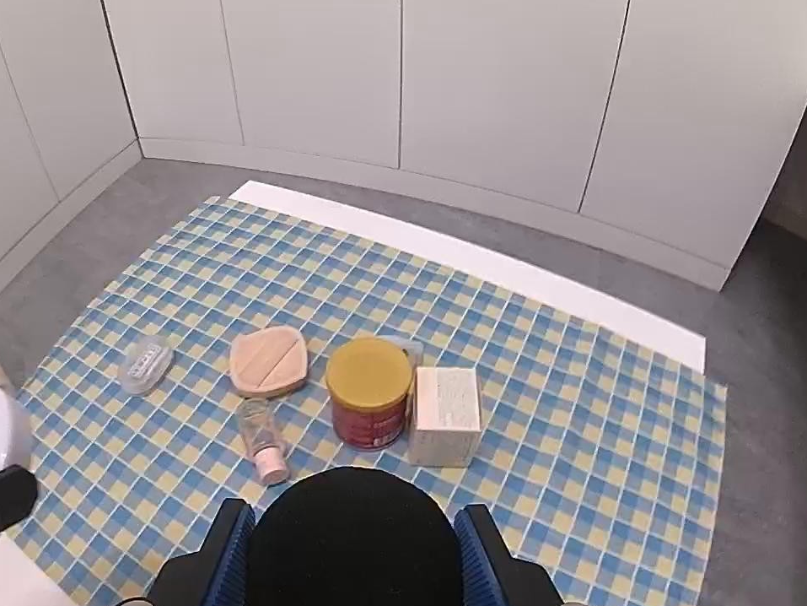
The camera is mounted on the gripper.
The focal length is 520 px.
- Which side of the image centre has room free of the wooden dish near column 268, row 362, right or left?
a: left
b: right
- b
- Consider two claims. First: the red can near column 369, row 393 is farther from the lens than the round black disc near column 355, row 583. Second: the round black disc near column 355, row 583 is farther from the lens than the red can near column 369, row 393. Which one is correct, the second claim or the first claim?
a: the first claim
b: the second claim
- a
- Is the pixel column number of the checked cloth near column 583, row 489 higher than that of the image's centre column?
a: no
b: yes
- b
